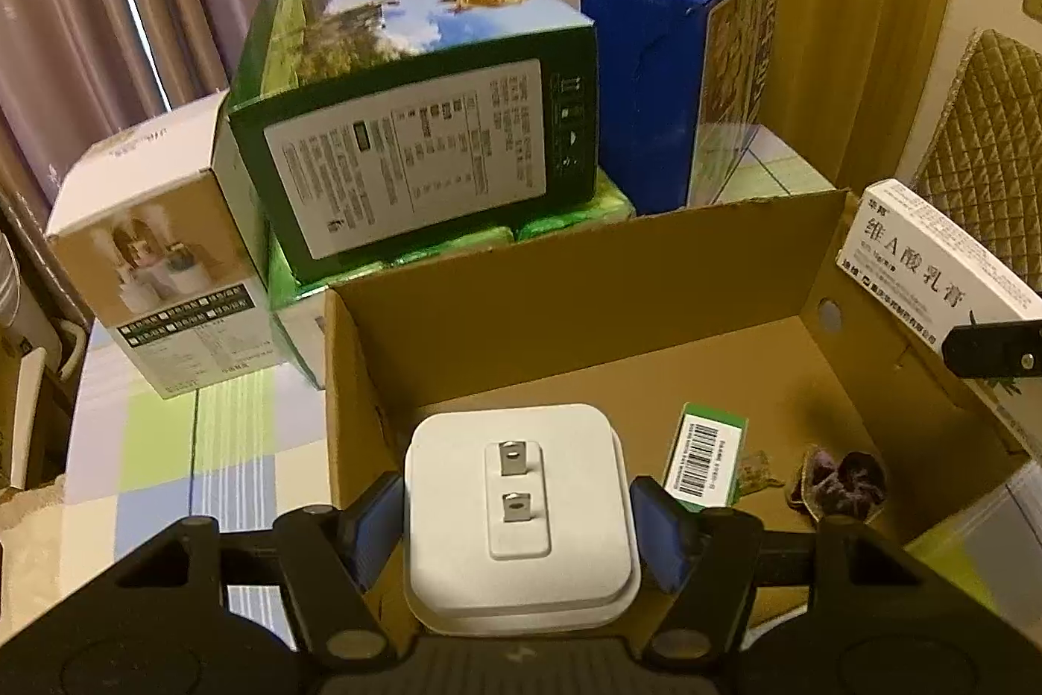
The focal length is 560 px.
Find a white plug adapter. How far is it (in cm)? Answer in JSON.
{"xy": [519, 521], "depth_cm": 13.1}
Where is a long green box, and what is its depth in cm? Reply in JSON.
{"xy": [399, 97], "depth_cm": 26.5}
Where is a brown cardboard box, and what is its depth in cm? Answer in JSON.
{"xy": [639, 319], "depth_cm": 36.9}
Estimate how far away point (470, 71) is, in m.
0.27
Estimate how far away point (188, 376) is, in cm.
39.2
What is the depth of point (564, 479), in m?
0.14
